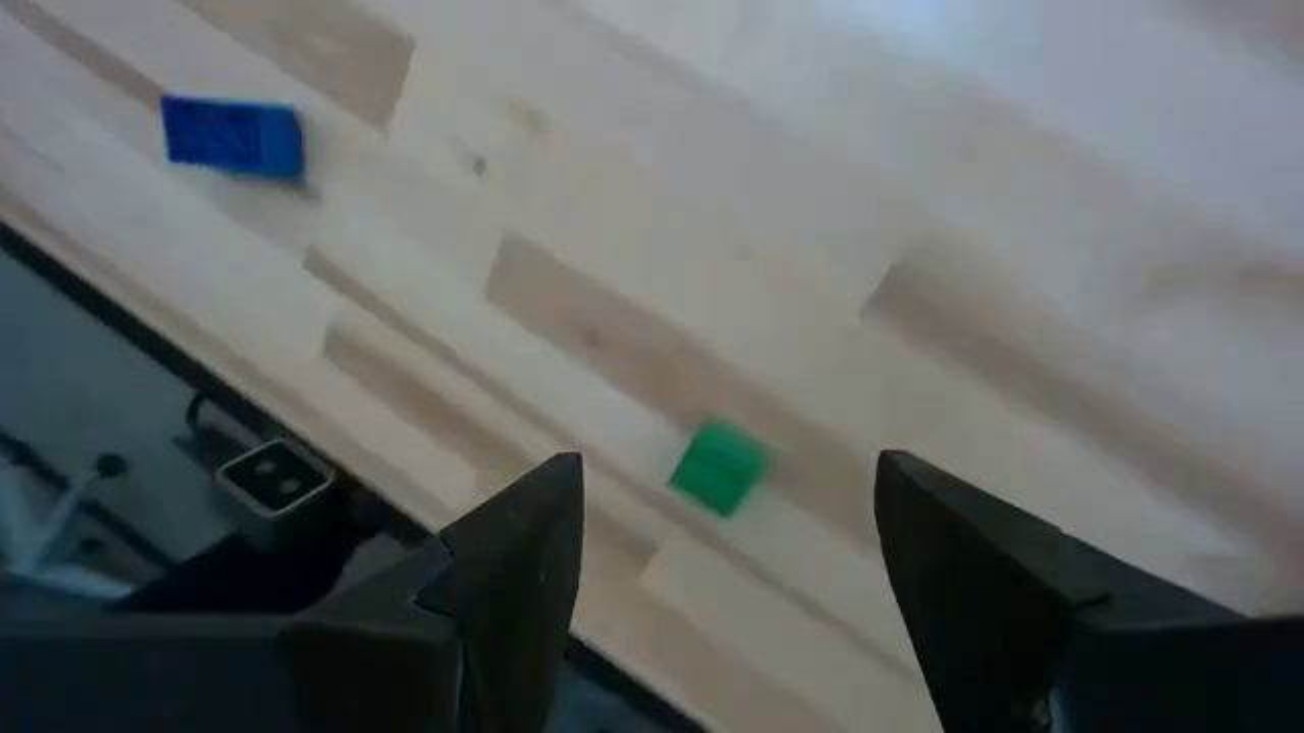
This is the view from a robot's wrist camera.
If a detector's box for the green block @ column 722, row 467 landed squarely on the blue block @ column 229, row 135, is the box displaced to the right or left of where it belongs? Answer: left
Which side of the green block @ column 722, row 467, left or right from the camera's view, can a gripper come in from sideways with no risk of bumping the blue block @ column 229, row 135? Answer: right
